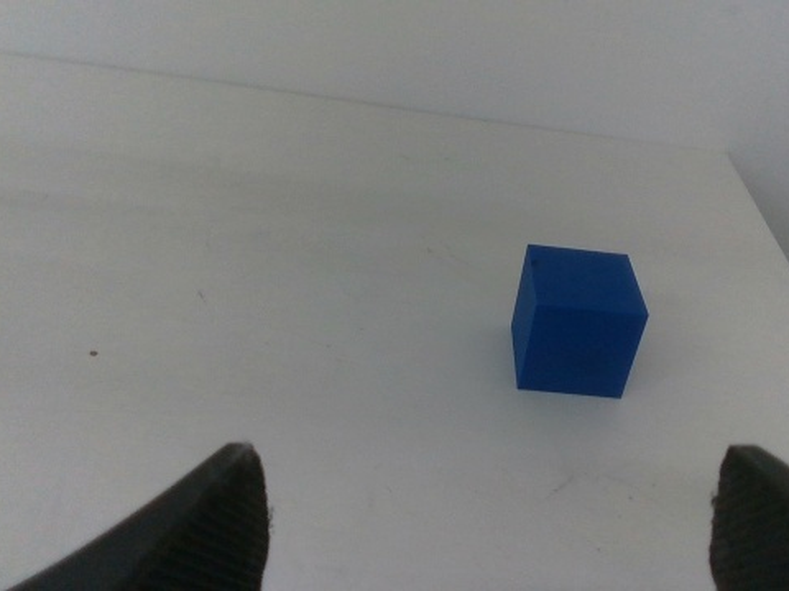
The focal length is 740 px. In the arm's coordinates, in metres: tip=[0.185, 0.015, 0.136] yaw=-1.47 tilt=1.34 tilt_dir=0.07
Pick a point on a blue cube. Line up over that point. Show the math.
Blue cube: pixel (579, 319)
Spot straight below the gripper: below the picture
Error right in the picture ≈ 0.059 m
Error up in the picture ≈ 0.189 m
Picture right, in the arm's axes = (cos(yaw), sin(yaw)) = (cos(-1.47), sin(-1.47)) = (0.101, -0.995)
Picture up, in the arm's axes = (-sin(yaw), cos(yaw)) = (0.995, 0.101)
Move = error right × picture right + error up × picture up = 0.059 × (0.101, -0.995) + 0.189 × (0.995, 0.101) = (0.194, -0.040) m
Goal = tip + move = (0.185, 0.015) + (0.194, -0.040) = (0.379, -0.025) m
Length of the move = √(0.194² + (-0.040)²) = 0.198 m
Lined up to begin with (within 0.02 m)? 0.198 ≥ 0.02, so no
